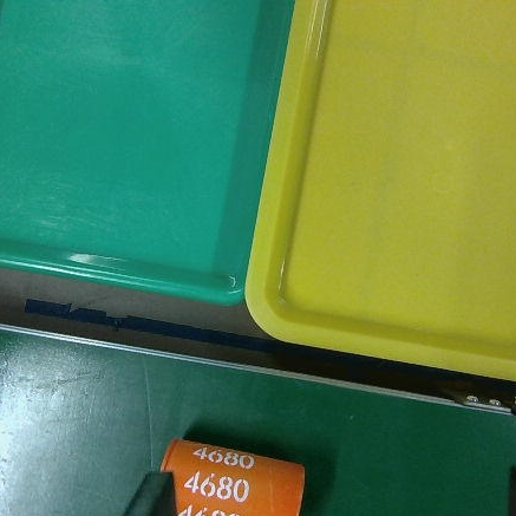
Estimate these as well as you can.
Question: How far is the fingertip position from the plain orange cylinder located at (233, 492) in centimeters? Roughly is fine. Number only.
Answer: 17

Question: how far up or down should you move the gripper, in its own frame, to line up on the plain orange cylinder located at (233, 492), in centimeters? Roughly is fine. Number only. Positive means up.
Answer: -8

